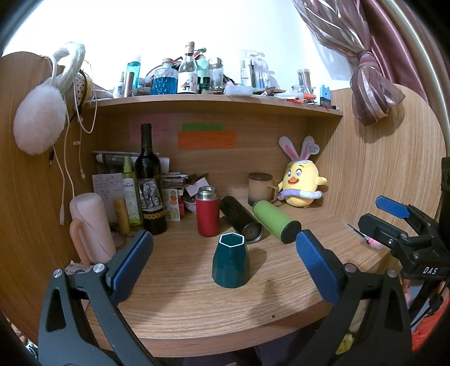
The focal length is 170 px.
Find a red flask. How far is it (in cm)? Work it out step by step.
Position in the image: (207, 198)
Edges: (196, 212), (219, 211)
Size in pixels = √((219 − 196)² + (212 − 211)²) = 23 px
Real size ≈ 5.8 cm
Depth = focal length × real size / size in pixels = 170 × 5.8 / 23 = 42.9 cm
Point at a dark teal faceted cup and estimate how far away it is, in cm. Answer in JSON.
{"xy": [232, 260], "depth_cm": 26.3}
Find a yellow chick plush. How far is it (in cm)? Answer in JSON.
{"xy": [297, 188], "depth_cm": 57.4}
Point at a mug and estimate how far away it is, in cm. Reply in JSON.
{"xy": [260, 182], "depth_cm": 58.8}
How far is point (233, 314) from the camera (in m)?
0.21
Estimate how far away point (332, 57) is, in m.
0.46
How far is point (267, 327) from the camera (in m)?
0.19
